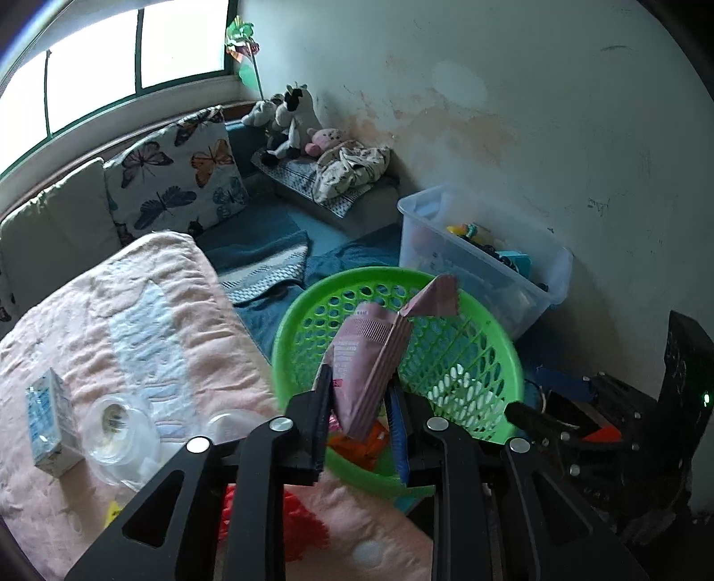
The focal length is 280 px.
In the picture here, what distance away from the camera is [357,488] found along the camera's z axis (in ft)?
0.589

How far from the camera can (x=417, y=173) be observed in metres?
0.879

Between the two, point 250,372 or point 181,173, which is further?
point 181,173

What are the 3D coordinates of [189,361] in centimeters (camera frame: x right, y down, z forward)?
(-17.0, 5.9, 24.0)

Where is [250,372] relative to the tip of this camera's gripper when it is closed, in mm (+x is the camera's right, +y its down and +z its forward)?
(-101, 31, 114)

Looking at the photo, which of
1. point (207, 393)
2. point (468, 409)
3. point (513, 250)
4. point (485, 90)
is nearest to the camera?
point (207, 393)

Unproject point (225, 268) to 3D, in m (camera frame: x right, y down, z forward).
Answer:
(-0.416, -0.113, 0.804)

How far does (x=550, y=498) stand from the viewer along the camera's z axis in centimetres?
4.5

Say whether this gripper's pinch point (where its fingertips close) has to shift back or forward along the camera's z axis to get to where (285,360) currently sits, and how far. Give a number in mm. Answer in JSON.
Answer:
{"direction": "forward", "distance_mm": 114}

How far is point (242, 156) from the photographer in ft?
3.468

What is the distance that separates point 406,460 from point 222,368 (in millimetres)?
224

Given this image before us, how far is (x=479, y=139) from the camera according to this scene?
65.4 centimetres

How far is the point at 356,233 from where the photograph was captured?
36.91 inches

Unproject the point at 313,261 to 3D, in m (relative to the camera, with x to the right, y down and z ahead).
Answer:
(-0.131, -0.129, 0.827)

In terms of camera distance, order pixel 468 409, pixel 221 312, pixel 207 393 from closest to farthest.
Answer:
pixel 207 393
pixel 221 312
pixel 468 409

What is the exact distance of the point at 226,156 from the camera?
0.931 meters

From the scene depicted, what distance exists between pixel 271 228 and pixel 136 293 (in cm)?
73.0

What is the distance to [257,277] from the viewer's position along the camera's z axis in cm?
76.6

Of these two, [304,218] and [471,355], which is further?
[304,218]

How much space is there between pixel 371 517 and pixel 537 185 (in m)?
0.826

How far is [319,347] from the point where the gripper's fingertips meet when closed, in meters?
0.235

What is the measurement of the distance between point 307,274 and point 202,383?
22.67 inches

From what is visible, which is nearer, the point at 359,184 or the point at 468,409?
the point at 468,409

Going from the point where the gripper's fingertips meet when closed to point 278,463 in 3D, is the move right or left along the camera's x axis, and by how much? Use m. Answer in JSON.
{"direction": "left", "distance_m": 0.022}

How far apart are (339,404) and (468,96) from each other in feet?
2.902

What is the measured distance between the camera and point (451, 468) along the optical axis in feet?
0.196

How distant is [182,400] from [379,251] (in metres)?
0.777
